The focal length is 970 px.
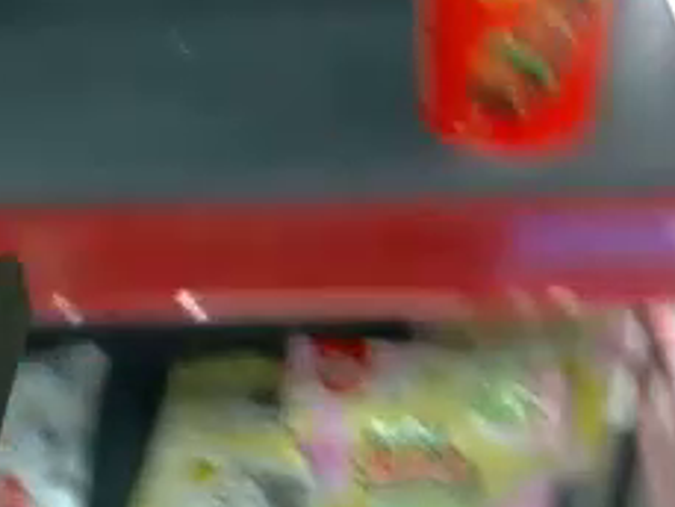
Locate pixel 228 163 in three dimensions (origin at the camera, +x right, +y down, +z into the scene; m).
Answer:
(-0.041, -0.032, 0.363)

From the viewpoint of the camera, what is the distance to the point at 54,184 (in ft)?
1.185

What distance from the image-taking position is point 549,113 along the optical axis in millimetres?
337

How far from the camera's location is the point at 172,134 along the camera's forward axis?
38.1 centimetres

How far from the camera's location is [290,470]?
723mm

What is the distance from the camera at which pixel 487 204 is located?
33.7 cm

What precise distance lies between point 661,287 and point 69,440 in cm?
54.9

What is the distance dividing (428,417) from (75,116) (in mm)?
287

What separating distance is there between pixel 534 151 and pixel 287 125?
95mm

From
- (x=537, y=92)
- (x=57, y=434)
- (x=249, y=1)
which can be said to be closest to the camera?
(x=537, y=92)

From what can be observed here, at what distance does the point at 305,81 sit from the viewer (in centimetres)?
40.6

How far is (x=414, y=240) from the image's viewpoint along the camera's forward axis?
34.2 cm

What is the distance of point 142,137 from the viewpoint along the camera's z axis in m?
0.383

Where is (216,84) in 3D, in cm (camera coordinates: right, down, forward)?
(-5.1, -6.9, 41.0)

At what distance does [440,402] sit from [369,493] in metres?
0.082

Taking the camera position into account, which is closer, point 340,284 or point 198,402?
point 340,284

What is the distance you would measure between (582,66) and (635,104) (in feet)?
0.155

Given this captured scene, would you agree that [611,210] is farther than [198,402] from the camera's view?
No

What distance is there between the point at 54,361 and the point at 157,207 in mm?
490

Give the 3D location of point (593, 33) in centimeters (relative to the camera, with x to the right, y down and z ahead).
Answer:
(8.4, -7.1, 32.5)

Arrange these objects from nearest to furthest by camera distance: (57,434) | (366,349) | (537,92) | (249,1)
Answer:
1. (537,92)
2. (249,1)
3. (366,349)
4. (57,434)

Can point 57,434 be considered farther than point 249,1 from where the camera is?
Yes

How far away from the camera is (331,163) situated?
1.171 ft
